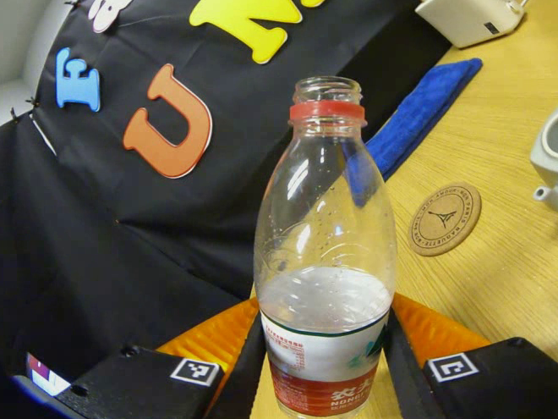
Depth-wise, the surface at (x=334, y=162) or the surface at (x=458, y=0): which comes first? surface at (x=334, y=162)
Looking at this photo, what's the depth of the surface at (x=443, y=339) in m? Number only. 0.076
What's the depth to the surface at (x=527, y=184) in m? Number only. 0.155
